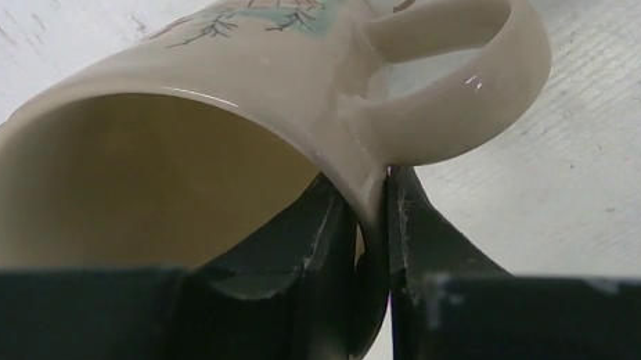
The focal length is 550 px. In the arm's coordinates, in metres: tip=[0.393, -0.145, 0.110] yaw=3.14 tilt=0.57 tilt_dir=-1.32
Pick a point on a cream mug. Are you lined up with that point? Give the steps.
Cream mug: at (161, 154)
Going straight down, the gripper lands at: (417, 74)
Gap right in the picture ≈ -0.075 m
Gap up in the picture ≈ -0.009 m
Picture right, in the arm's axes = (cos(yaw), sin(yaw)) = (cos(3.14), sin(3.14)) = (-1.000, 0.002)
Picture up, in the arm's axes = (-sin(yaw), cos(yaw)) = (-0.002, -1.000)
Move = gap right * picture right + gap up * picture up = -0.075 * (-1.000, 0.002) + (-0.009) * (-0.002, -1.000) = (0.075, 0.009) m
New position = tip + move = (0.393, -0.145) + (0.075, 0.009) = (0.468, -0.136) m
Length of the move = sqrt(0.075^2 + 0.009^2) = 0.076 m
Lined up (within 0.02 m)? 0.076 >= 0.02, so no
